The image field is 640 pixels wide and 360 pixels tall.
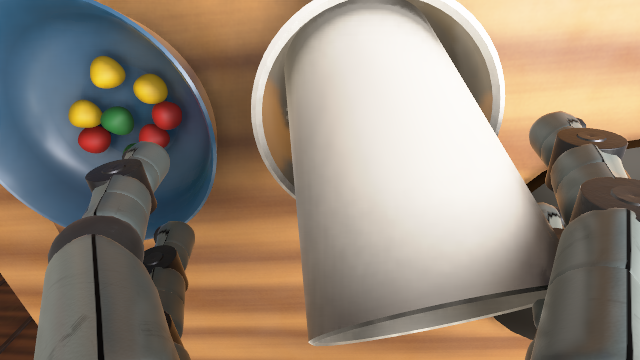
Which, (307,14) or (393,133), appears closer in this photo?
(393,133)

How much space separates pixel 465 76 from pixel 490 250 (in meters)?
0.097

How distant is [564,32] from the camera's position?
0.191 metres

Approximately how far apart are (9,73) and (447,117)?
0.238 meters

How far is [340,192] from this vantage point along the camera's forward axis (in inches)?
3.24

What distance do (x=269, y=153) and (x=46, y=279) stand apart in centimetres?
8.0

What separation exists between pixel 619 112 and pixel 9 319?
155.5 cm

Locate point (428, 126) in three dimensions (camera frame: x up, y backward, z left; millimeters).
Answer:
(13, -82, -26)

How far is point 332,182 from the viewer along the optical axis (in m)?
0.085

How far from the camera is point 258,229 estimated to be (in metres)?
0.269

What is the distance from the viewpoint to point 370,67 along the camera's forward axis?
95 mm

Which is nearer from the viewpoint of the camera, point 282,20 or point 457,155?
point 457,155

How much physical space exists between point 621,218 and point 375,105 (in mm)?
55

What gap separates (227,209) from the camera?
261 mm

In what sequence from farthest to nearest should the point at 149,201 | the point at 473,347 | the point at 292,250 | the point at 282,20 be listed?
1. the point at 473,347
2. the point at 292,250
3. the point at 282,20
4. the point at 149,201

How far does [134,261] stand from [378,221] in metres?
0.051

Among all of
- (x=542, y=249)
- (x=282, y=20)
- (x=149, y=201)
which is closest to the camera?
(x=542, y=249)

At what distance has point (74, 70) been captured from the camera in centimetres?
20.7

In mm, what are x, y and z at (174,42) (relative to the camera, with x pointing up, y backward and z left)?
(83, -205, 88)

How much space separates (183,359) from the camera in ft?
0.299

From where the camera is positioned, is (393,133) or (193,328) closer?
(393,133)

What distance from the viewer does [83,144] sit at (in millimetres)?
214

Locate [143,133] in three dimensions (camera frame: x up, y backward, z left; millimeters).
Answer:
(29, -211, 109)
